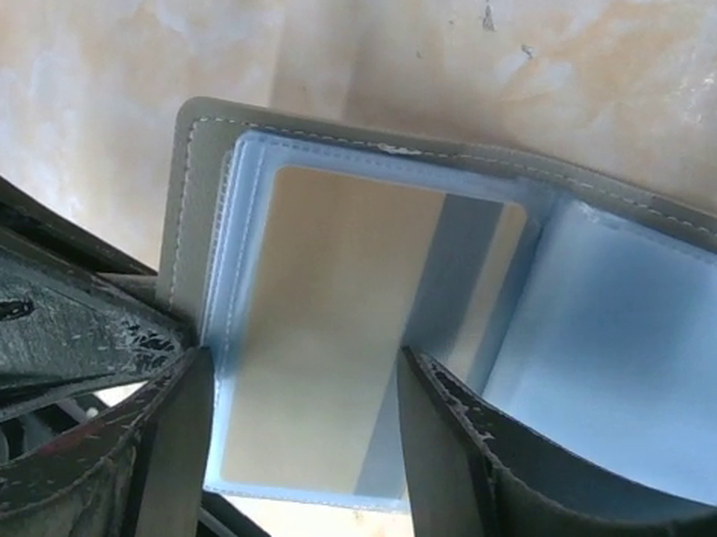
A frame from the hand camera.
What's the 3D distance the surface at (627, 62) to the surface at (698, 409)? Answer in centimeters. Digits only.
7.0
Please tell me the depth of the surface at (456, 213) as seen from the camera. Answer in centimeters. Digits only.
13.0
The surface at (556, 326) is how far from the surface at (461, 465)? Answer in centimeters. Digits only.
6.4
